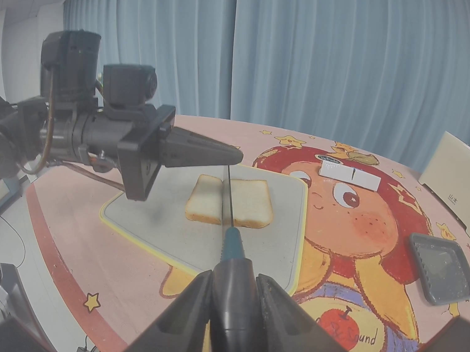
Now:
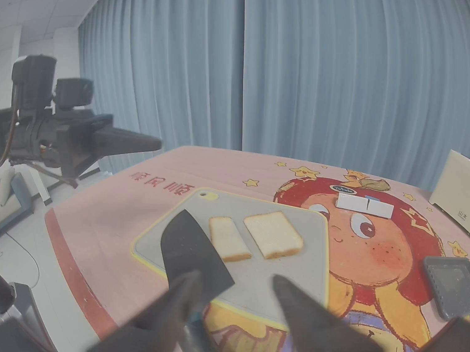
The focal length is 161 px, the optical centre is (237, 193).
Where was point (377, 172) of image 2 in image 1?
[368, 149]
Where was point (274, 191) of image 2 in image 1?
[254, 157]
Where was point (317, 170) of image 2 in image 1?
[303, 140]
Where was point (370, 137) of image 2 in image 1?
[363, 113]
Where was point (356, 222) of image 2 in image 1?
[339, 191]
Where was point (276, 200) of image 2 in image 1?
[256, 165]
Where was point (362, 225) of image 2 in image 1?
[345, 194]
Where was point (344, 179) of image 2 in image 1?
[330, 150]
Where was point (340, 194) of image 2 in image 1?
[325, 163]
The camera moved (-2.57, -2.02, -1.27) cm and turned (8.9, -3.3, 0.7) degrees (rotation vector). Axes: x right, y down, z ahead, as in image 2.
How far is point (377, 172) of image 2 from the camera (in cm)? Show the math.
Match in image 1: (368, 149)
Lens distortion: too large to triangulate
Depth ≈ 77.0 cm
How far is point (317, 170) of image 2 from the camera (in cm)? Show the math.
Match in image 1: (303, 140)
Lens distortion: too large to triangulate
Depth ≈ 43.6 cm
